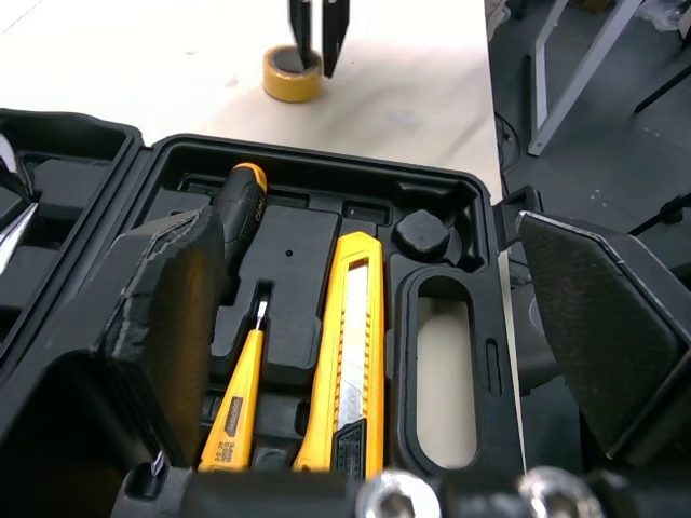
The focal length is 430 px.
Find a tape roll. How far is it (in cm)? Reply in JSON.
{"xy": [288, 83], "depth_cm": 32.6}
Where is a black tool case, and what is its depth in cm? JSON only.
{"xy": [325, 196], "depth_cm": 25.2}
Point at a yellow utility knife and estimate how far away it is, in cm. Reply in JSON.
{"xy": [343, 437], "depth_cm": 16.4}
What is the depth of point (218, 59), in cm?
37.6
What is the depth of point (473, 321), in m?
0.191
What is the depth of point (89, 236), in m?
0.196
